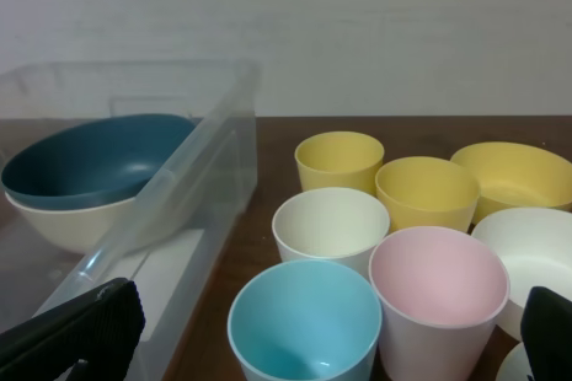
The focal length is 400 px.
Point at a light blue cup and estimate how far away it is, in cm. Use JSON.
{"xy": [306, 307], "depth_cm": 24.4}
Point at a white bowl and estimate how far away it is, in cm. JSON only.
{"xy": [564, 253], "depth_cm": 32.2}
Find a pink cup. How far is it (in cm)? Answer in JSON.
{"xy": [440, 283], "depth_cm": 26.1}
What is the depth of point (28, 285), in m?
0.333
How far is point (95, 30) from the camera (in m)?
0.580
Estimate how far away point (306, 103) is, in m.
0.618
